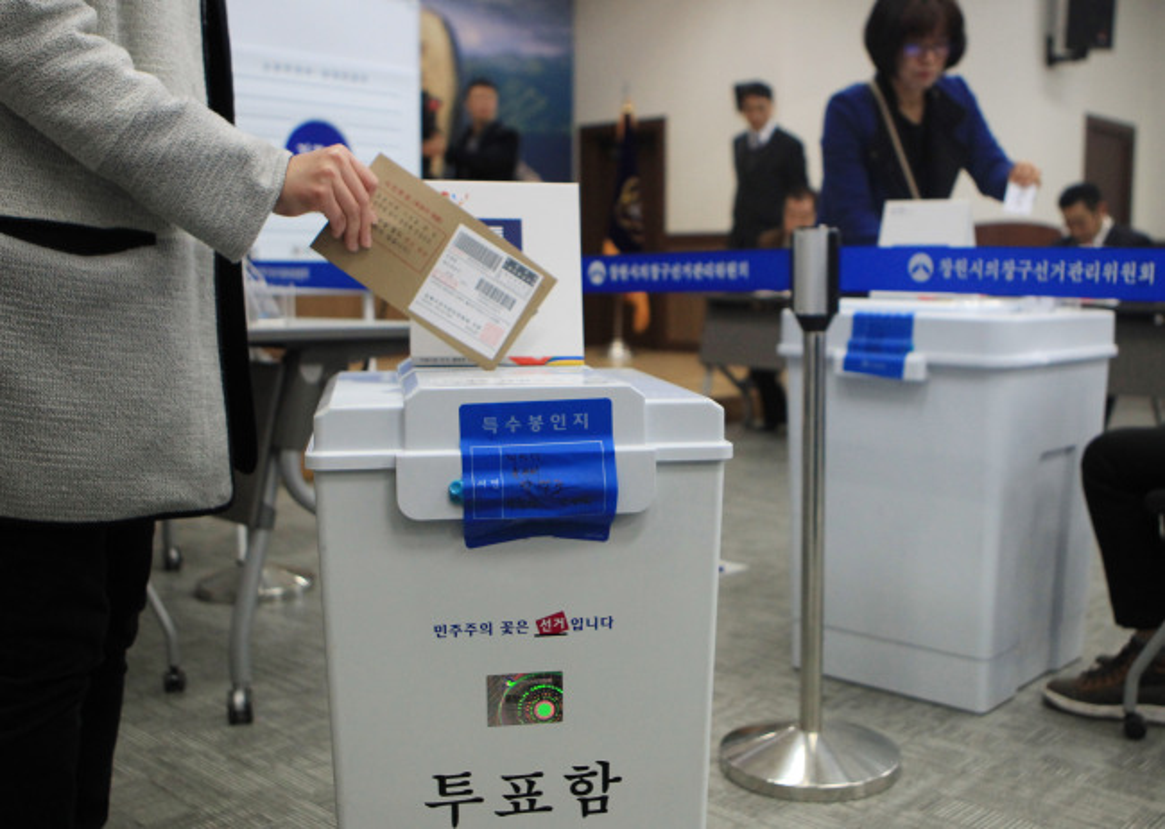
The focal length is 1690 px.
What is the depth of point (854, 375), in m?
2.956
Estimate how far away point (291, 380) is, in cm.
303.0
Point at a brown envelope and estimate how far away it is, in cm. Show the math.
Location: (443, 267)
Endpoints: (373, 203), (524, 326)
Apparent size = sqrt((524 - 373)^2 + (326 - 203)^2) = 195 px
Actual size ≈ 23.7 cm
Distance = focal length * actual size / apparent size = 1690 * 23.7 / 195 = 205.4 cm
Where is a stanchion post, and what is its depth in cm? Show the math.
Location: (807, 738)
Endpoints: (807, 797), (818, 228)
Apparent size = sqrt((818 - 807)^2 + (797 - 228)^2) = 569 px
Actual size ≈ 88.1 cm
Distance = focal length * actual size / apparent size = 1690 * 88.1 / 569 = 261.7 cm
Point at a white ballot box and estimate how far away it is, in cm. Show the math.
Location: (952, 491)
Endpoints: (941, 702), (966, 298)
Apparent size = sqrt((966 - 941)^2 + (702 - 298)^2) = 405 px
Actual size ≈ 69.9 cm
Distance = focal length * actual size / apparent size = 1690 * 69.9 / 405 = 291.7 cm
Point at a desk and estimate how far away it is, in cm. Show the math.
Location: (285, 448)
Endpoints: (228, 720), (325, 319)
Apparent size = sqrt((325 - 228)^2 + (720 - 319)^2) = 413 px
Actual size ≈ 73.9 cm
Distance = focal length * actual size / apparent size = 1690 * 73.9 / 413 = 302.4 cm
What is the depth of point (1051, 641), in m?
3.059
